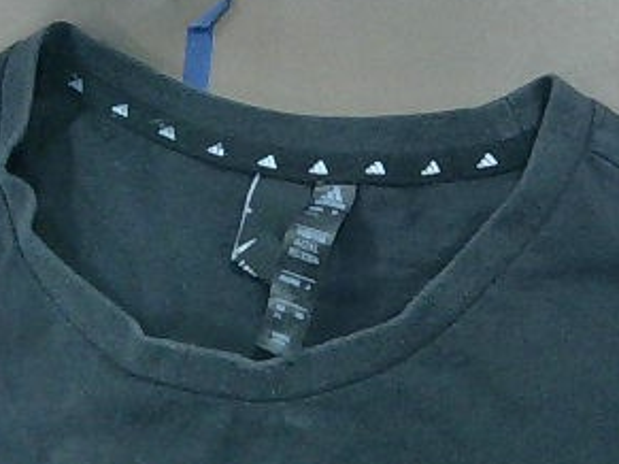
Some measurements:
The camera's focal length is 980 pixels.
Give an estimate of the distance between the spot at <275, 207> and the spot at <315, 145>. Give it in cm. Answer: approx. 2.5 cm
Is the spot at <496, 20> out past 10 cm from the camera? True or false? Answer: true
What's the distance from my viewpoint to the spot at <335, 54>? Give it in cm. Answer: approx. 34.9 cm
